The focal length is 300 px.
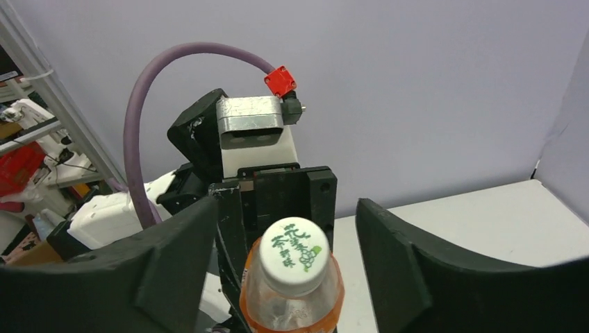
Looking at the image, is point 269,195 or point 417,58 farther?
point 417,58

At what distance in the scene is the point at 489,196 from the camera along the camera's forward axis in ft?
2.61

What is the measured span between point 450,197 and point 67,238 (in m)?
0.84

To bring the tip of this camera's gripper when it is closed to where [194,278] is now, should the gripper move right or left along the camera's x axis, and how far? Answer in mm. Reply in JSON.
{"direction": "left", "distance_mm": 35}

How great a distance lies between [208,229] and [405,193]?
76.3 centimetres

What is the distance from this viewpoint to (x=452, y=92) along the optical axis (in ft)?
2.11

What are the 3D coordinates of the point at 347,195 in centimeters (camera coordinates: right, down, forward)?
(14.6, 7.9, 79.8)

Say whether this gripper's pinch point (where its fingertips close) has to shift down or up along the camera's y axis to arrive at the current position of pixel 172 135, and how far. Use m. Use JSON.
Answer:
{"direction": "up", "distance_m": 0.048}

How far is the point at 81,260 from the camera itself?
0.07 metres

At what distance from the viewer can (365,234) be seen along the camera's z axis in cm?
13.3

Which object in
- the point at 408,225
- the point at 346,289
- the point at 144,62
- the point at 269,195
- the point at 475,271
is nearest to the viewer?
the point at 475,271

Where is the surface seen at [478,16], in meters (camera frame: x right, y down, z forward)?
(0.345, -0.278, 0.552)

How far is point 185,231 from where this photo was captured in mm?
105

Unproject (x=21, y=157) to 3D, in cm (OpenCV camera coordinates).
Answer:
(-195.5, -6.0, 214.6)

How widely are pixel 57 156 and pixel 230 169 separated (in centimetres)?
133.5

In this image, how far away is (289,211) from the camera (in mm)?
239

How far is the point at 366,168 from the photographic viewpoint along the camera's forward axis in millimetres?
748

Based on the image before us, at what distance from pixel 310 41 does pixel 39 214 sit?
255.6 centimetres

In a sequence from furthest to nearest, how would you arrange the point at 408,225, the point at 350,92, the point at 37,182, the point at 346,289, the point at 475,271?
1. the point at 37,182
2. the point at 346,289
3. the point at 350,92
4. the point at 408,225
5. the point at 475,271

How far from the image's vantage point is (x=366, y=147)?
709mm

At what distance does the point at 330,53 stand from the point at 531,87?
1.516 ft

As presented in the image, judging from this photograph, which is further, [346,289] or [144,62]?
[346,289]

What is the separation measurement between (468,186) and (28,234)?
281.0cm

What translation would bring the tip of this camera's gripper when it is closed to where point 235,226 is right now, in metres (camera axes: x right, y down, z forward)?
(-0.037, 0.024, 0.064)

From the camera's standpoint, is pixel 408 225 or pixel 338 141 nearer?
pixel 408 225

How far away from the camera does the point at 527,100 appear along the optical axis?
26.55 inches

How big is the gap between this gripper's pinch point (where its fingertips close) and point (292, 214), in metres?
0.09
